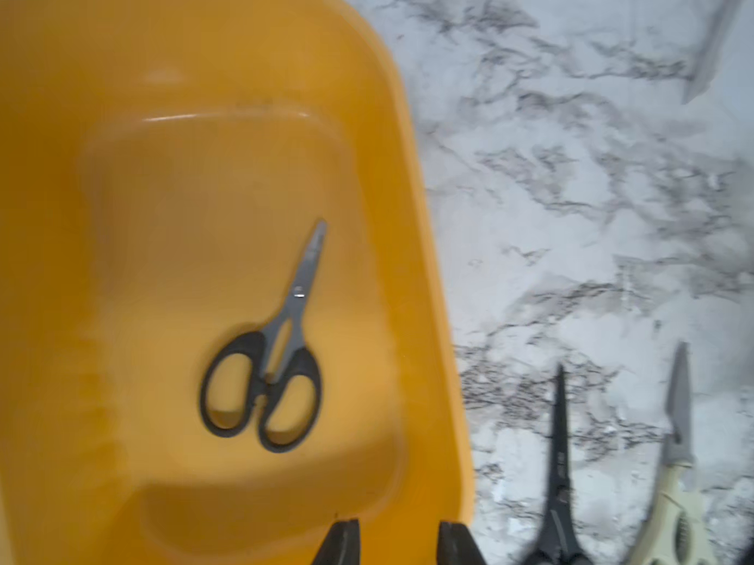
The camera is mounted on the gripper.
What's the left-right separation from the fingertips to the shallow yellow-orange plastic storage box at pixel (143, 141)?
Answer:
left: 12.8 cm
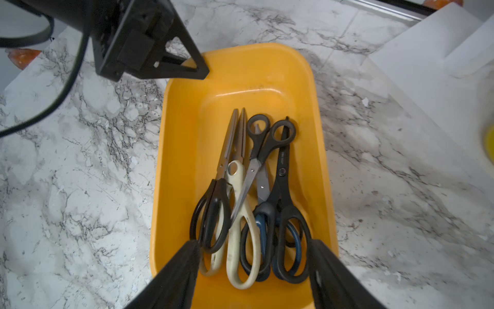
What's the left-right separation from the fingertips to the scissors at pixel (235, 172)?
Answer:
left: 1.6 cm
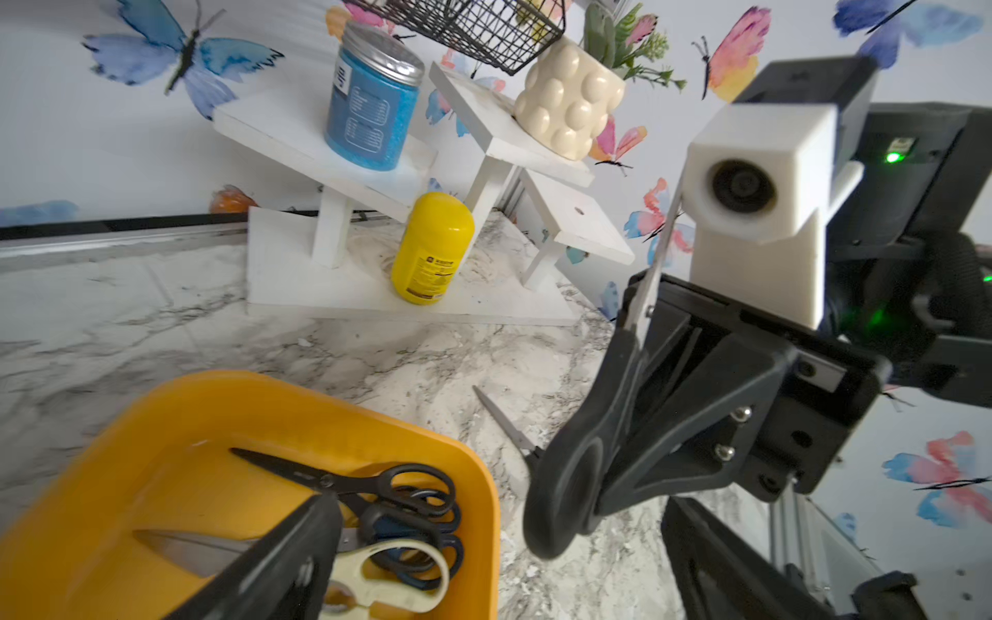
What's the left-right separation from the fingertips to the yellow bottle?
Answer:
left: 6.6 cm
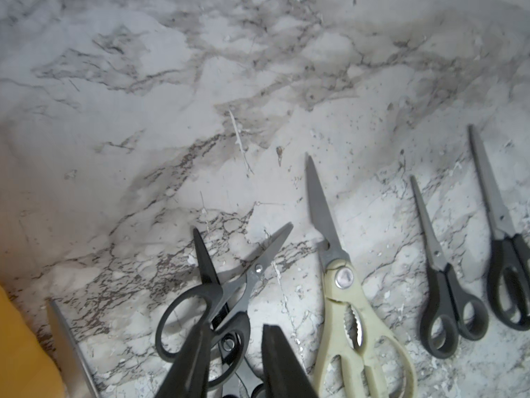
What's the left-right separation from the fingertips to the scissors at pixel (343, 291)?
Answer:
right: 7.8 cm
